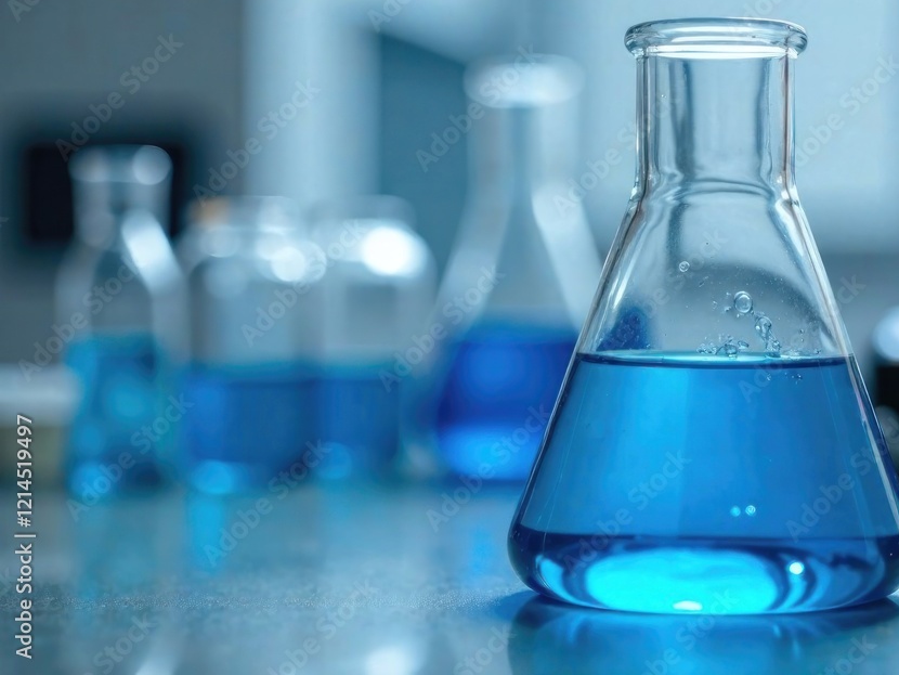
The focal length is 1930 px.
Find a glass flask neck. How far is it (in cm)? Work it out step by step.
Position in the image: (716, 102)
Opposite edges: (714, 184), (716, 22)
Size in pixels = √((716 − 714)² + (184 − 22)²) = 162 px
True size ≈ 3.7 cm
Depth = focal length × true size / size in pixels = 1930 × 3.7 / 162 = 44.1 cm
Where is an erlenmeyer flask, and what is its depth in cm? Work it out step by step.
Position in the image: (713, 371)
Opposite edges: (713, 609), (717, 20)
Size in pixels = √((717 − 713)² + (609 − 20)²) = 589 px
True size ≈ 13.1 cm
Depth = focal length × true size / size in pixels = 1930 × 13.1 / 589 = 42.9 cm
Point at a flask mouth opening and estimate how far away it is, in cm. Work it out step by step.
Position in the image: (717, 38)
Opposite edges: (624, 38), (806, 38)
Size in pixels = 806 − 624 = 182 px
True size ≈ 4.1 cm
Depth = focal length × true size / size in pixels = 1930 × 4.1 / 182 = 43.5 cm
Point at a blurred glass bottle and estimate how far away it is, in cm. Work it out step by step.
Position in the image: (515, 270)
Opposite edges: (492, 478), (537, 59)
Size in pixels = √((537 − 492)² + (478 − 59)²) = 421 px
True size ≈ 15.4 cm
Depth = focal length × true size / size in pixels = 1930 × 15.4 / 421 = 70.6 cm
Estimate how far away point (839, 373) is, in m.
0.434
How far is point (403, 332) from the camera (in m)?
0.879
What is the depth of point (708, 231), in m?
0.440
